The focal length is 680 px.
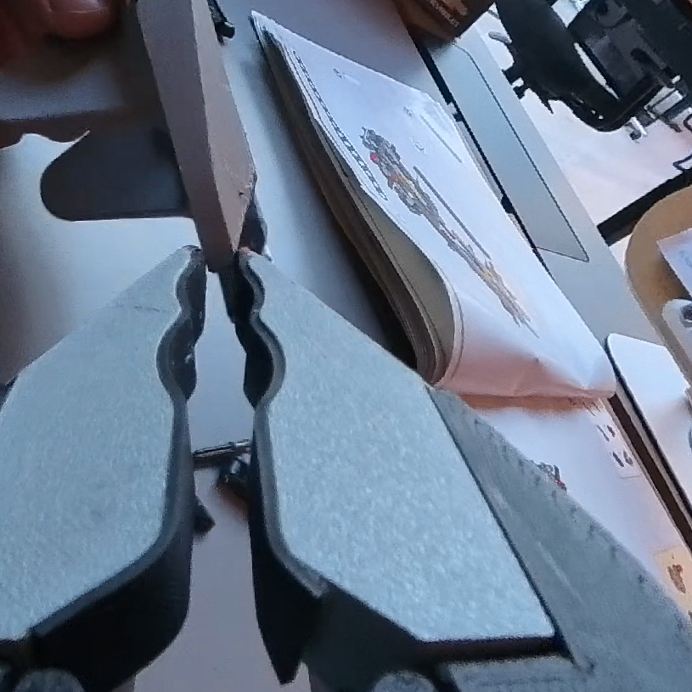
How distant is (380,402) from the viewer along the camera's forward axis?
0.317 feet

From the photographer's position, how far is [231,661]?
20.1cm

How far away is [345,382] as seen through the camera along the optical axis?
99 millimetres

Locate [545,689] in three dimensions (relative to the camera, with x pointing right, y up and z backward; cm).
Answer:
(1.7, -3.0, -6.6)

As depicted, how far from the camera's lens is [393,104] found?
501 millimetres

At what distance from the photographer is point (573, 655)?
69 mm

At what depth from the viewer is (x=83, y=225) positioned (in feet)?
0.789

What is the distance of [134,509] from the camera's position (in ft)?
0.245

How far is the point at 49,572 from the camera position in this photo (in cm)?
6.6

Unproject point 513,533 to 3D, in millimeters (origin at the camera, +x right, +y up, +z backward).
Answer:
(17, -20, -80)

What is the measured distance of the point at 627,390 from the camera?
52.1cm

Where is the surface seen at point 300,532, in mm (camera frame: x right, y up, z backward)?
(-6, -20, -76)
